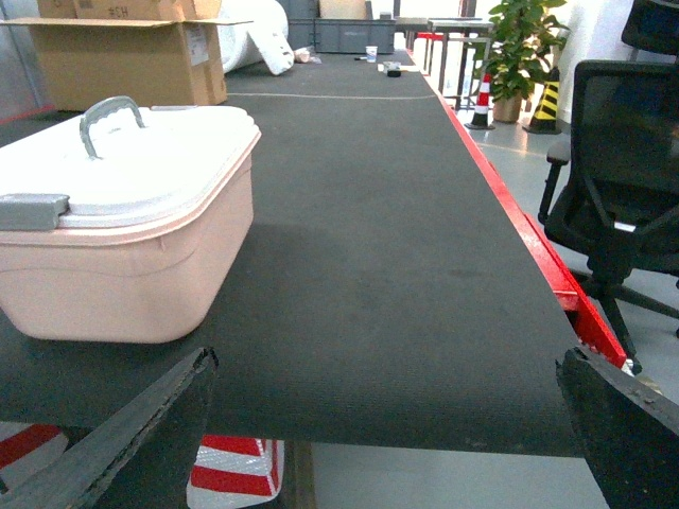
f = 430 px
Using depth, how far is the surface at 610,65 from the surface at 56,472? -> Measured point to point, the surface at 610,65 and the surface at 56,472 are 1485mm apart.
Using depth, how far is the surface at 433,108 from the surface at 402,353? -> Measured point to point, the surface at 433,108 and the surface at 402,353 are 1175mm apart.
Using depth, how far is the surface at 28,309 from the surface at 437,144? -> Measured point to point, the surface at 28,309 and the surface at 437,144 are 899mm apart.
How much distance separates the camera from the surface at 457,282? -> The depth of the surface at 457,282 is 527mm.
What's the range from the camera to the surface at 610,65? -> The distance from the camera to the surface at 610,65 is 1176mm.
